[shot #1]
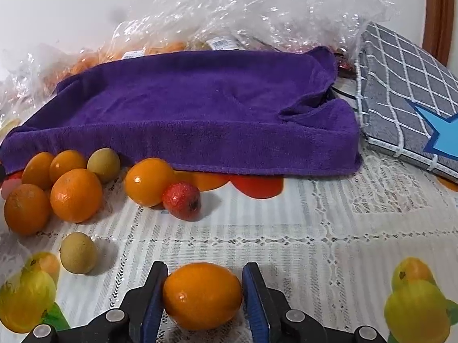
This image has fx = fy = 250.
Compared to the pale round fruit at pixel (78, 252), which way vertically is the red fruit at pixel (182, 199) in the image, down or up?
up
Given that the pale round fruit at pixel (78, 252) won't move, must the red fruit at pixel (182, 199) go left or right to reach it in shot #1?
left
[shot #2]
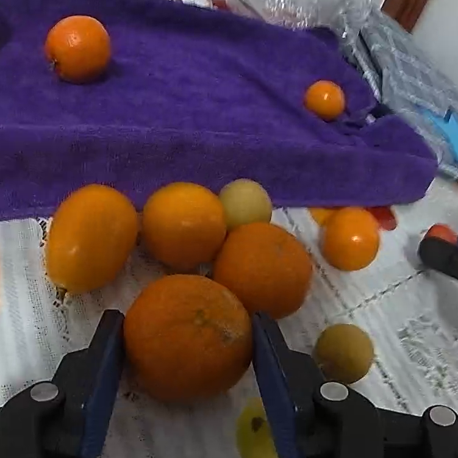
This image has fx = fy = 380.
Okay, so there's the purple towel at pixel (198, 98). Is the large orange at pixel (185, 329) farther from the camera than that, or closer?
closer
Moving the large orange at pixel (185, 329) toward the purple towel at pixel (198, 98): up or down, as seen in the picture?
up
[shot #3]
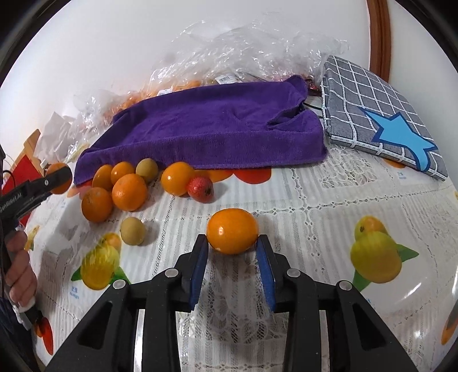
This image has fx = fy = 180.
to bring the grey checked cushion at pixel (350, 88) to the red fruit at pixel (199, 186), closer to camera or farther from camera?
closer
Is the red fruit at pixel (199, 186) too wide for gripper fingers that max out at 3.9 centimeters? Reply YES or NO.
NO
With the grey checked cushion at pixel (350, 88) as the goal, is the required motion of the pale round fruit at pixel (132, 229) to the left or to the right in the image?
right
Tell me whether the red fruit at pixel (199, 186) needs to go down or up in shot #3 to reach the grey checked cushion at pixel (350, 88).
up
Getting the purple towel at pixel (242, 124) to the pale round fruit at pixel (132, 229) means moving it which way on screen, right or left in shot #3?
left
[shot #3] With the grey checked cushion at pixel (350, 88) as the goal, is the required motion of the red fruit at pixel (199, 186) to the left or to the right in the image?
right
